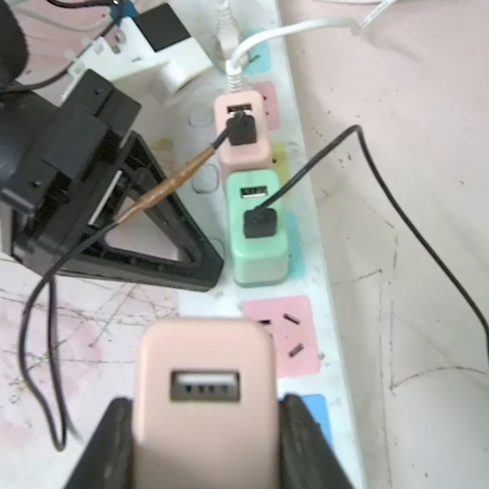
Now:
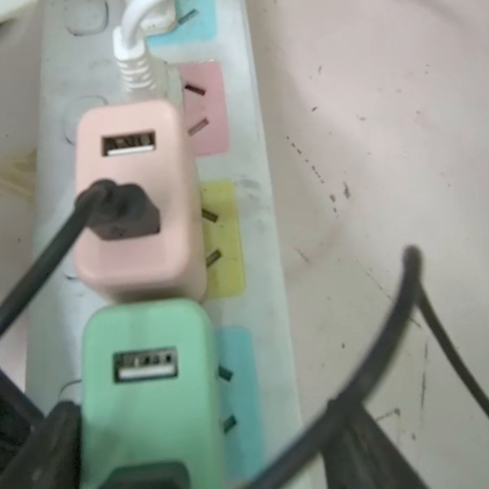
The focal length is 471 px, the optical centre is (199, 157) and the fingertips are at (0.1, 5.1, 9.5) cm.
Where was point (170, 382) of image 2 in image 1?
[264, 197]
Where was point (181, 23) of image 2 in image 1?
[250, 62]
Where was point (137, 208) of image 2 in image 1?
[250, 126]
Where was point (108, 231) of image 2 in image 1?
[235, 139]
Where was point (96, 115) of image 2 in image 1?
[222, 98]
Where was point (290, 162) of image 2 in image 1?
[315, 140]
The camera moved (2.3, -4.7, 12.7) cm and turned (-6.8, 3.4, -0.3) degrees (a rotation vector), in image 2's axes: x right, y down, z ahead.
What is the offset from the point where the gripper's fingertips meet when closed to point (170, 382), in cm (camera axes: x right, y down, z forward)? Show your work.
Match in image 1: (264, 197)
Lens distortion: small
Without the rotation = (264, 197) rotated by (6.8, -3.4, 0.3) degrees = (235, 141)
Shift in y = 141 - 382 = -241 px
Pixels from centre = 141 - 157 = -16 px
Depth = (focal length * move down - pixels from centre * move ahead) / shift = (471 * (-4.7) - (-16) * 12.7) / (-241) = (-2213.7 - (-203.2)) / (-241) = -2010.5 / (-241) = 8.3 cm
Right of the camera: about -0.5 cm
Down from the camera: about 3.7 cm
From the fingertips = (right, down, depth) - fingertips = (-0.5, 3.7, 8.3) - (0.1, 5.1, 9.5) = (-0.6, -1.4, -1.2) cm
If I closed now, would that point be between the fingertips? maybe
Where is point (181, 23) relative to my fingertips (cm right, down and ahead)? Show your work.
Match in image 1: (250, 62)
Lens distortion: small
Without the rotation = (250, 62) rotated by (6.8, -3.4, 0.3) degrees = (224, 3)
Shift in x = 224 - 181 = 43 px
Pixels from centre = 224 - 199 = 25 px
Depth = (focal length * move right - pixels from centre * move ahead) / shift = (471 * 2.3 - 25 * 12.7) / 43 = (1083.3 - 317.5) / 43 = 765.8 / 43 = 17.8 cm
Right of the camera: about -0.7 cm
Down from the camera: about -4.7 cm
From the fingertips = (right, down, depth) - fingertips = (-0.7, -4.7, 17.8) - (0.1, 5.1, 9.5) = (-0.8, -9.8, 8.3) cm
If I closed now, would that point be between the fingertips? no
